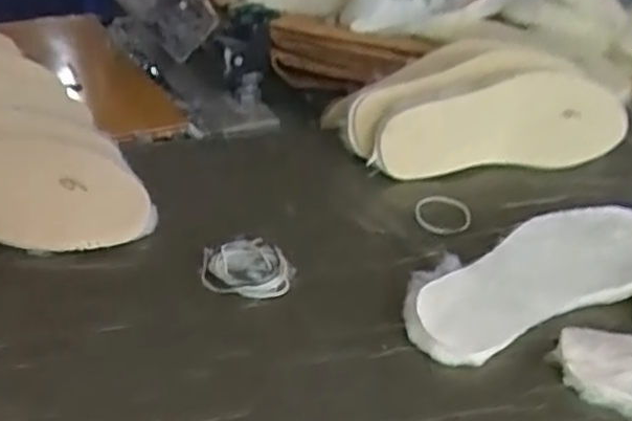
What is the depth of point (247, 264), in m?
0.52
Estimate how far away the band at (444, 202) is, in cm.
60.1
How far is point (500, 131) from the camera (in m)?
0.66
